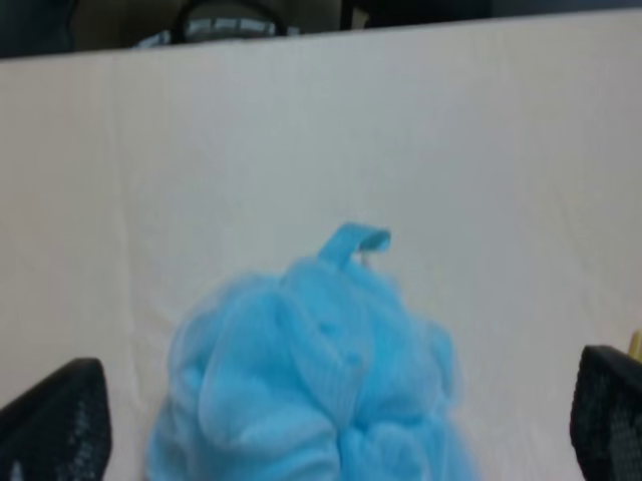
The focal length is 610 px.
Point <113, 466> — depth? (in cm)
28.7 cm

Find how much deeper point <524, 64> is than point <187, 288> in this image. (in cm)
9.5 cm

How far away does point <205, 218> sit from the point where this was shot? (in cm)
34.0 cm

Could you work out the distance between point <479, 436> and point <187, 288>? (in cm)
17.2 cm

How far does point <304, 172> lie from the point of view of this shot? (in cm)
36.1 cm

